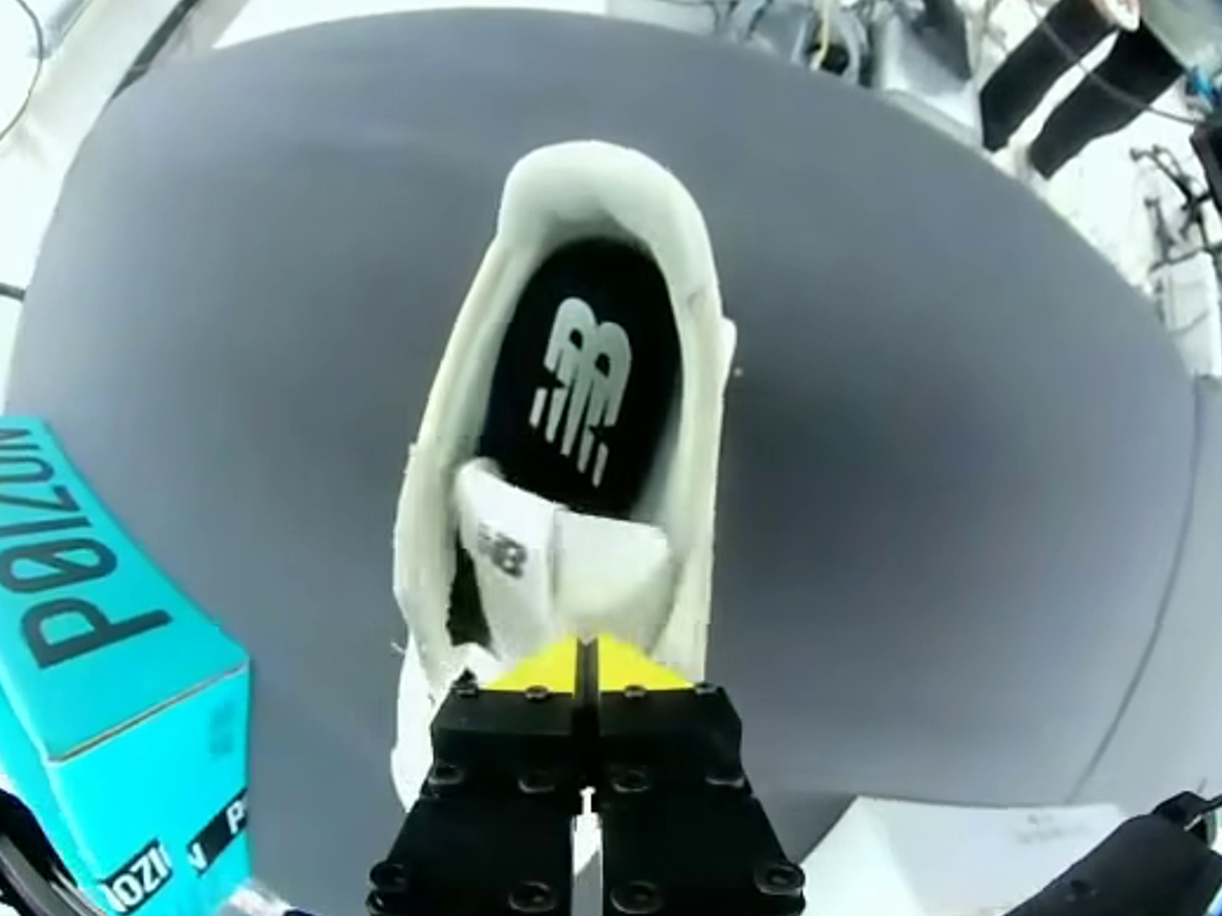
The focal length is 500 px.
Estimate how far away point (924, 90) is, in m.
0.58
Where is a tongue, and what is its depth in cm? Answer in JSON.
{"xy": [561, 571], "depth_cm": 11.5}
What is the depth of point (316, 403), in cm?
21.8
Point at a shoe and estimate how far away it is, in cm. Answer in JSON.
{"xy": [521, 547], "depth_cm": 11.3}
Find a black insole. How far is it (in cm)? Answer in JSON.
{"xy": [587, 363], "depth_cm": 16.5}
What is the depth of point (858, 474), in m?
0.19
